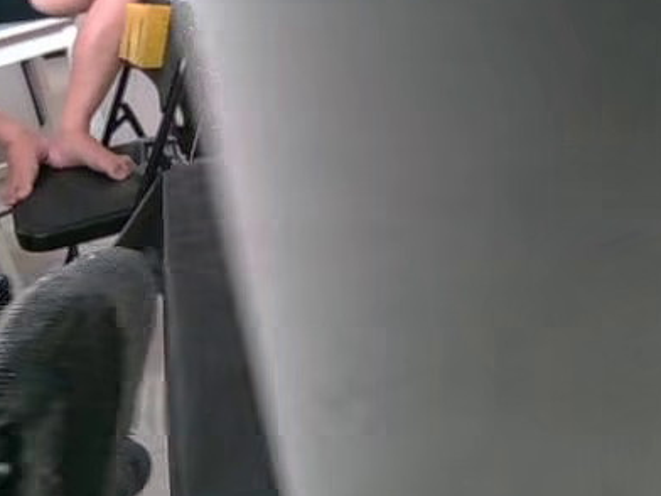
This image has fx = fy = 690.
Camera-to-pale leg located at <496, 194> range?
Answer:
approx. 5.3 centimeters
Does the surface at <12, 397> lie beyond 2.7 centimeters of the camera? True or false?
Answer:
true
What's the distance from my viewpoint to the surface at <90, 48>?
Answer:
approx. 108.3 centimeters
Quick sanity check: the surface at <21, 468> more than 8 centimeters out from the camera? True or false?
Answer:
false
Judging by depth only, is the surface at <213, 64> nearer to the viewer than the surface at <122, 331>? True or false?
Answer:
true
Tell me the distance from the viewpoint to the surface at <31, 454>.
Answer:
approx. 6.4 centimeters
